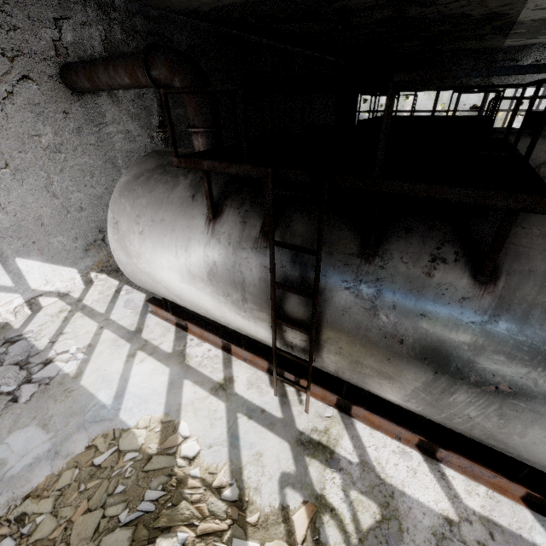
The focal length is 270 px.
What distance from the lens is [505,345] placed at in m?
2.57

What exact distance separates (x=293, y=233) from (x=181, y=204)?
2.18m

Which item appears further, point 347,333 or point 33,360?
point 33,360

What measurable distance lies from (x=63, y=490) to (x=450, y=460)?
18.2 feet

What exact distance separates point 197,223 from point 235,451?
3.62 metres

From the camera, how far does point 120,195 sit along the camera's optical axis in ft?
17.7

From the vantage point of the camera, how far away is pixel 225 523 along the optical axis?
10.9 ft

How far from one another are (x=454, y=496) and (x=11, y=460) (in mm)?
6483

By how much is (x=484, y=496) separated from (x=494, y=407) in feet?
6.49

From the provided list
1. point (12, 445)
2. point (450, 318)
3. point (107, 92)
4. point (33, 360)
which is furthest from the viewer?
point (107, 92)

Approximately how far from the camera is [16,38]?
5.70 meters

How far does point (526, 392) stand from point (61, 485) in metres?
5.86

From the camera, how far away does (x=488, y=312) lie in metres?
2.62

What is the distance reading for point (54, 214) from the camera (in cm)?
707

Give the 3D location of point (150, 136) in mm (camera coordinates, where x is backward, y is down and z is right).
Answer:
(-8695, -4361, -3899)

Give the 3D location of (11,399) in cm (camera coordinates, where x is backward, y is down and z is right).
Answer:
(-505, 234, -483)

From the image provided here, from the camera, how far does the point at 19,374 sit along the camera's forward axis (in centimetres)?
546

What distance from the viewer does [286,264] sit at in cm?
364

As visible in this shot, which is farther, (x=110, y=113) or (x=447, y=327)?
(x=110, y=113)

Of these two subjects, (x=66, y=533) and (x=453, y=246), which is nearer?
(x=453, y=246)

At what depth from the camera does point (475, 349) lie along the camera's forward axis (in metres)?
2.70

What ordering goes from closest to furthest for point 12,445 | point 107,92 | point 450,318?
point 450,318
point 12,445
point 107,92

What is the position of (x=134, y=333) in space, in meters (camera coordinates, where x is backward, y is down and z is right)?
(-6.45, 1.44, -3.27)
